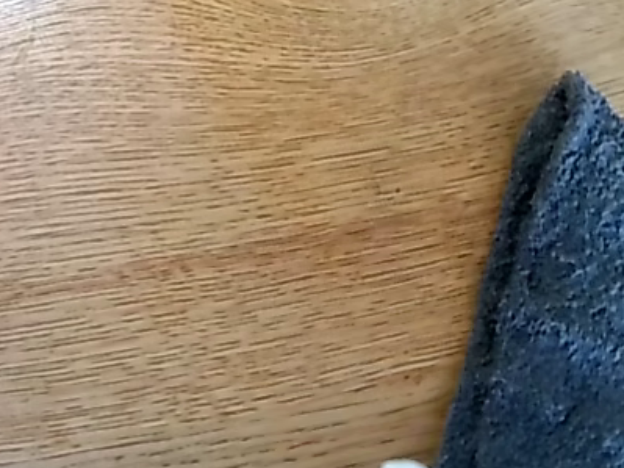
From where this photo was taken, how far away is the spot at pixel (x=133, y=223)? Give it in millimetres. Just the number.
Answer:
118
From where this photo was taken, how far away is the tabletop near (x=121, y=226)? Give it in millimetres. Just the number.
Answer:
118
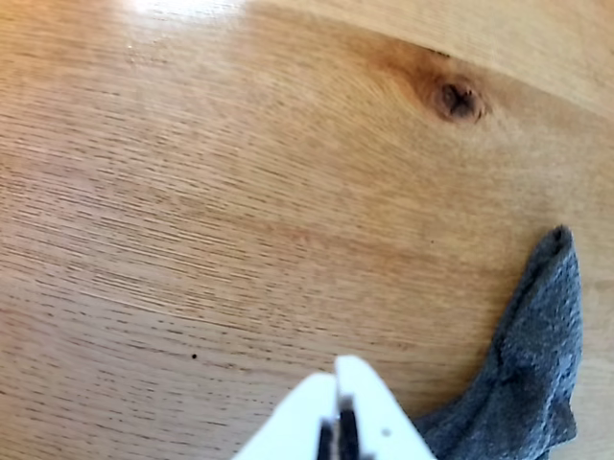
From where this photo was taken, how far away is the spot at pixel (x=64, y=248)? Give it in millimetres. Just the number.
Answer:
91
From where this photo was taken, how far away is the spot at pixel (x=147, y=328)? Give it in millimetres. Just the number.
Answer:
93
